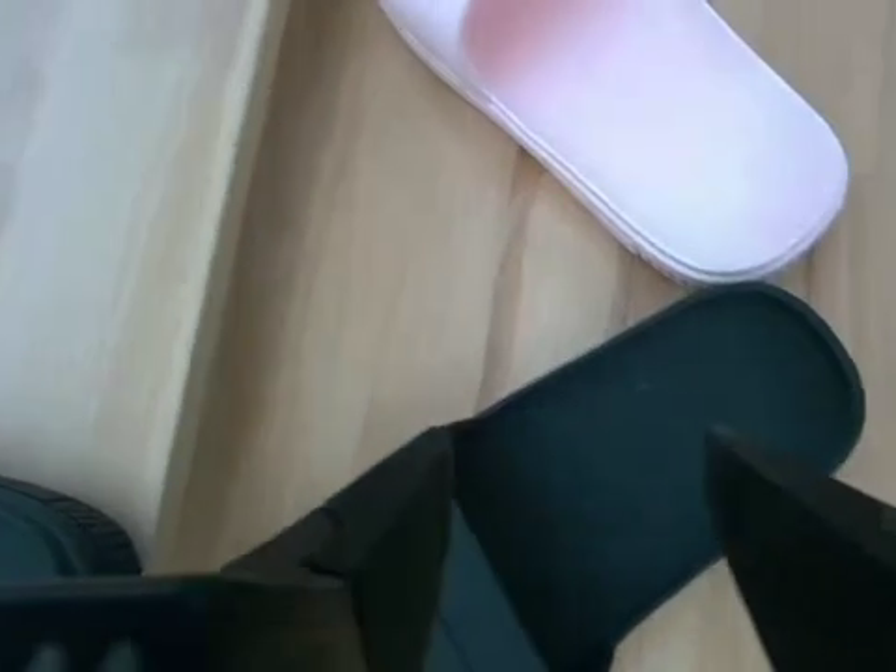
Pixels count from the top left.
Is the claim 'the textured footbed located at (583,454) is not on the right side of the photo' correct?
No
Suppose another picture is butted against this photo's right edge. Is the pink slide located at (624,84) nearer that shared border than the opposite edge?
Yes
After spinning the image a half circle, would the textured footbed located at (583,454) lie left or right of centre?
Left
